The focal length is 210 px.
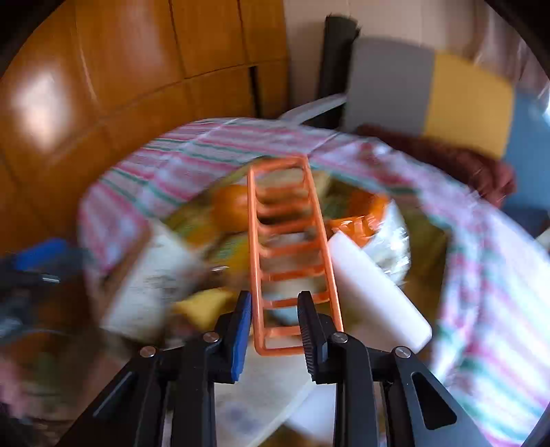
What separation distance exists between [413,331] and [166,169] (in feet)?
1.60

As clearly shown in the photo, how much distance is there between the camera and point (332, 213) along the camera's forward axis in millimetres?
218

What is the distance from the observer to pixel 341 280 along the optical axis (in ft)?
0.44

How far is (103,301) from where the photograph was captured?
0.14m

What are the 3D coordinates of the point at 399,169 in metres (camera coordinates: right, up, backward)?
(0.201, 0.114, -0.280)

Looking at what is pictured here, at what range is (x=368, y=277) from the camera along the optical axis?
12.9 centimetres

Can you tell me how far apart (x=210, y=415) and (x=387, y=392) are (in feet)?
0.20

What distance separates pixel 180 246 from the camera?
14.9 centimetres

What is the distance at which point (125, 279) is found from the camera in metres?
0.12

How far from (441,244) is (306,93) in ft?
4.44

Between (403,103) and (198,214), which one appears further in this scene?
(403,103)

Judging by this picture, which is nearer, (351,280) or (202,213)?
(351,280)

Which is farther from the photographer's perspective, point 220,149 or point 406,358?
point 220,149

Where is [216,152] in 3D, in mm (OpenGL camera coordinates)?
(-125, 190, -417)

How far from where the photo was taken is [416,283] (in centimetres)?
17.9

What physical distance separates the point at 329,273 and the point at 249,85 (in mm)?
1167

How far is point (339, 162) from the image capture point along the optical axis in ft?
1.10

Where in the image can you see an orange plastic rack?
[292, 247]
